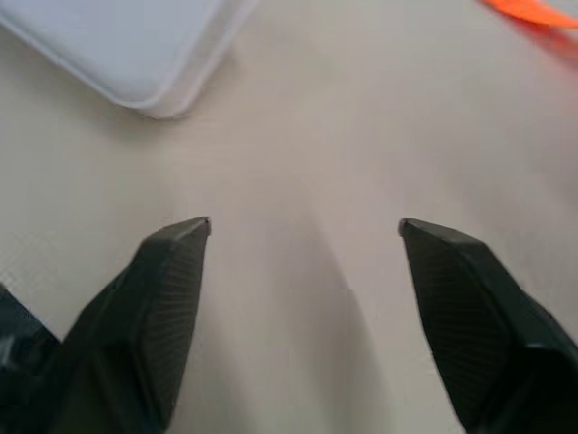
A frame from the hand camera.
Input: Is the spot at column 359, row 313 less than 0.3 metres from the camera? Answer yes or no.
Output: Yes
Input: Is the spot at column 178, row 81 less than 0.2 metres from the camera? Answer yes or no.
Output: Yes
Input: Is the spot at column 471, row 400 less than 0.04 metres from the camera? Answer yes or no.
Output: No
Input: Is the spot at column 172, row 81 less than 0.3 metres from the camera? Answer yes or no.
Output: Yes
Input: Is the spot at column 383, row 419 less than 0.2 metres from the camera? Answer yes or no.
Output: Yes
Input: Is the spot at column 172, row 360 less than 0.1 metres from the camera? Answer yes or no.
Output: Yes
